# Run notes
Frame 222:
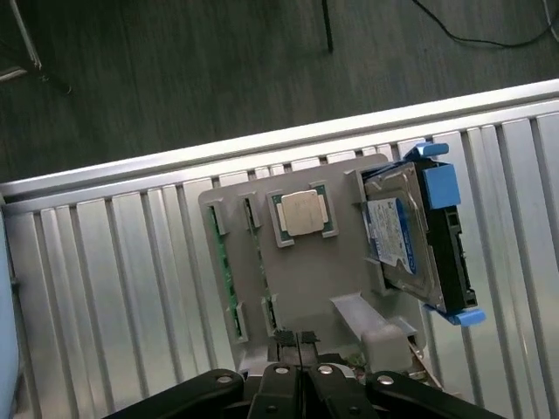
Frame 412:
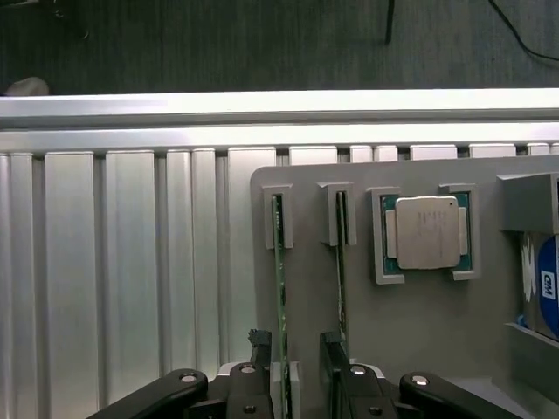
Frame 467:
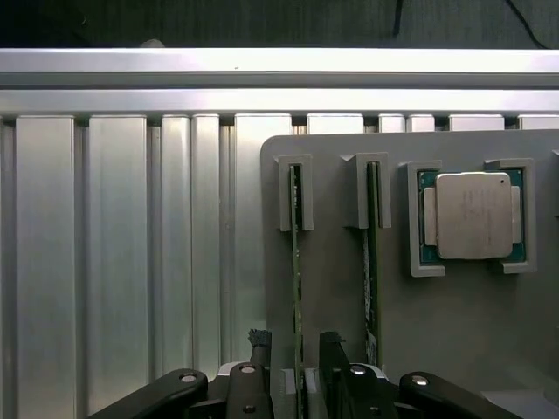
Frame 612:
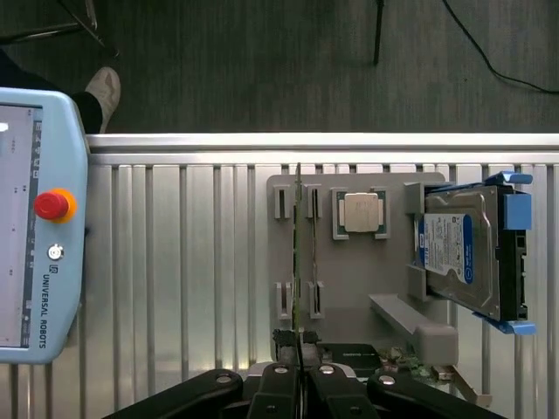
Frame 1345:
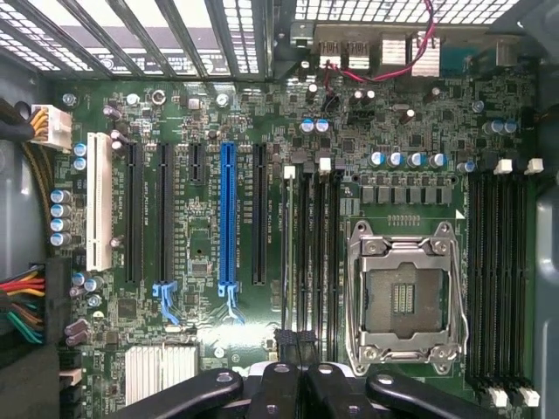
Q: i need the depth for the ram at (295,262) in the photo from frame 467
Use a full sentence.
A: The ram at (295,262) in the photo from frame 467 is at a depth of 6.4 inches.
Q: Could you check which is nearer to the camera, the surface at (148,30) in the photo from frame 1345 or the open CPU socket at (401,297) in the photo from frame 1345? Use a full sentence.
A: Of the open CPU socket at (401,297) in the photo from frame 1345 and the surface at (148,30) in the photo from frame 1345, the one nearer the lens is the surface at (148,30) in the photo from frame 1345.
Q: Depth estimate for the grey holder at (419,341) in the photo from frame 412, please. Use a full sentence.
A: The estimated depth of the grey holder at (419,341) in the photo from frame 412 from the camera is 8.5 inches.
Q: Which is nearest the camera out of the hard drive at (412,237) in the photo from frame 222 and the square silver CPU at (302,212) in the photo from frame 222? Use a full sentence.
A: In the comparison between the hard drive at (412,237) in the photo from frame 222 and the square silver CPU at (302,212) in the photo from frame 222, the closer to the camera is the hard drive.
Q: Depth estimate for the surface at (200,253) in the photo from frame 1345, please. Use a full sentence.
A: The surface at (200,253) in the photo from frame 1345 sits 8.9 inches from the camera.
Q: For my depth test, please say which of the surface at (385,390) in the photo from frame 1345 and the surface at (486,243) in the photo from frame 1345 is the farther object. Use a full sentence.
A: Of the pair the surface at (385,390) in the photo from frame 1345 and the surface at (486,243) in the photo from frame 1345, the one farther out is the surface at (486,243) in the photo from frame 1345.
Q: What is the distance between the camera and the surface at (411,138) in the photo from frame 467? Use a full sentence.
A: The surface at (411,138) in the photo from frame 467 has a depth from the camera of 7.2 inches.
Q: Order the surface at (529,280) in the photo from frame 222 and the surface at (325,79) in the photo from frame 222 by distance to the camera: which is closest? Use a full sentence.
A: Comparing how far the surface at (529,280) in the photo from frame 222 and the surface at (325,79) in the photo from frame 222 are from the camera, the nearer is the surface at (529,280) in the photo from frame 222.
